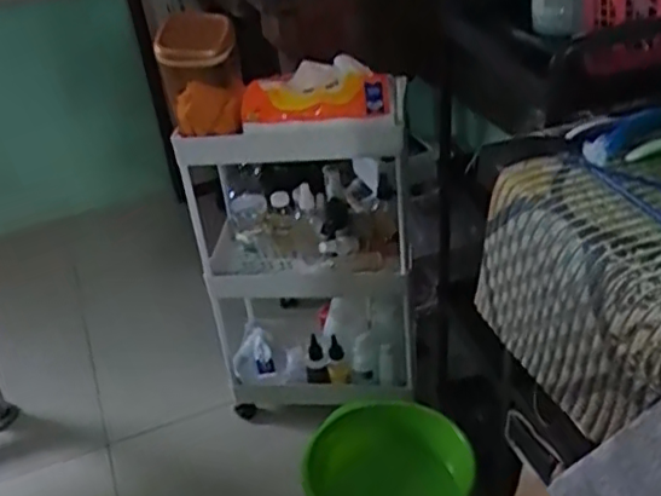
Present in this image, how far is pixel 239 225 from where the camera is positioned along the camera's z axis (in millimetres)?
1359

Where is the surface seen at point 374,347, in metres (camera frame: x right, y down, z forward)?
(0.083, 0.190, 1.416)

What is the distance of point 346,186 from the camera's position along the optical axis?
1.51m

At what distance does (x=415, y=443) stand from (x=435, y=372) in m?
0.16

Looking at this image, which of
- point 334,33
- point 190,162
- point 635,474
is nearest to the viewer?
point 635,474

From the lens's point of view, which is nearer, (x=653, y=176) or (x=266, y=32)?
(x=653, y=176)

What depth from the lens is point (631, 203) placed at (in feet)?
1.97

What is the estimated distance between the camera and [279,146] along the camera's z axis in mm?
1125

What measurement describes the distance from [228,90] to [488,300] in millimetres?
620

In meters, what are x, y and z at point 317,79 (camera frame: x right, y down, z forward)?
(-0.020, -0.248, 1.088)

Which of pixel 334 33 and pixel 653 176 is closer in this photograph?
pixel 653 176

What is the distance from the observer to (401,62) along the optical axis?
1379 mm

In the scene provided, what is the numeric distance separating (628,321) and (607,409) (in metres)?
0.09

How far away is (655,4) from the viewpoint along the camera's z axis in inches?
28.84

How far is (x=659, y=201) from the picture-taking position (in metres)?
0.60

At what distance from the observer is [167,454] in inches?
60.82

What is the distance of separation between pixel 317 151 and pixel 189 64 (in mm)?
230

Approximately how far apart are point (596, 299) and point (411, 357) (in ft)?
2.99

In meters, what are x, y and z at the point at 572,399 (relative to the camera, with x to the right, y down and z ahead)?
(0.198, 0.124, 0.613)

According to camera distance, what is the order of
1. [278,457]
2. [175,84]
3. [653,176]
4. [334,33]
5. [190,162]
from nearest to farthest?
1. [653,176]
2. [175,84]
3. [190,162]
4. [334,33]
5. [278,457]

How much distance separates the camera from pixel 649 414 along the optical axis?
51.7cm

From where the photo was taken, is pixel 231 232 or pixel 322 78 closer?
pixel 322 78

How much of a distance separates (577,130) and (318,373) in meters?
0.84
